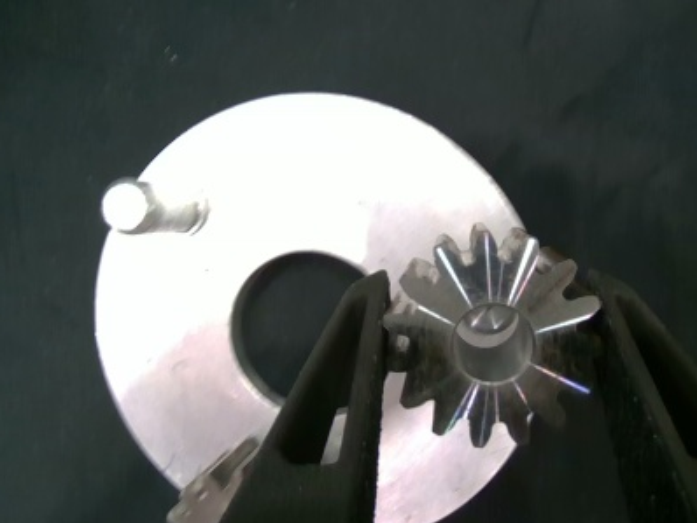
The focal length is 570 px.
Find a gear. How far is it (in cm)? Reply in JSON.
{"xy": [485, 317], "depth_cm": 10.2}
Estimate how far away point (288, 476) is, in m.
0.073
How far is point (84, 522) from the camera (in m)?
0.196
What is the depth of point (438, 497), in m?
0.174
